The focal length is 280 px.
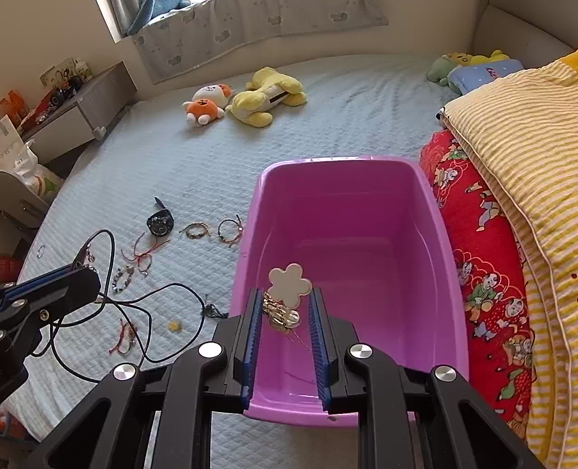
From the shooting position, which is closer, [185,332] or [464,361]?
[464,361]

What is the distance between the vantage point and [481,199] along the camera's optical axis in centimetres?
31.3

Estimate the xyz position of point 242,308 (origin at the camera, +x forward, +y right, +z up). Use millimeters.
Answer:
(299, -52, -82)

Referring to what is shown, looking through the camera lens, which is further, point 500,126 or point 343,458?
point 343,458

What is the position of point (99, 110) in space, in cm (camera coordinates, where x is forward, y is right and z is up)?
(91.1, -82.2, 54.0)

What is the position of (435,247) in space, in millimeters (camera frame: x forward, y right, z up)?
(318, 186, -16)

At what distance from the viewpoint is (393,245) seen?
51.3 cm

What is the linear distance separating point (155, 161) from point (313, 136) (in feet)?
1.698

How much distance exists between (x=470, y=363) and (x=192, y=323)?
0.461 m

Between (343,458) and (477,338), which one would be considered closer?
(477,338)

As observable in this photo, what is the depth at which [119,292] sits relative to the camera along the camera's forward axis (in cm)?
55.7

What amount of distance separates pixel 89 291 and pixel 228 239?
47.8 centimetres

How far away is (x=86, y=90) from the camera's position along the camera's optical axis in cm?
85.5

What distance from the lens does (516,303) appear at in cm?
21.8

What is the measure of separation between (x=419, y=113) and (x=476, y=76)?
0.823 feet

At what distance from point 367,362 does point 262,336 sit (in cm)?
30.4

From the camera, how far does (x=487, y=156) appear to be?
27.2 centimetres

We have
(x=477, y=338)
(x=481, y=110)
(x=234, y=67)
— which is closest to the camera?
(x=477, y=338)

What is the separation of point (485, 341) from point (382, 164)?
0.291 m

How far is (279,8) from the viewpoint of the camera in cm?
89.2

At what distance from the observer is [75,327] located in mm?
515

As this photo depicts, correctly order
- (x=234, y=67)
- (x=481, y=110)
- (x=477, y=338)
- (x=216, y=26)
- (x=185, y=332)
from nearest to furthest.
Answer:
(x=477, y=338) < (x=481, y=110) < (x=185, y=332) < (x=216, y=26) < (x=234, y=67)

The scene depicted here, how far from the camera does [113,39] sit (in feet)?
2.975
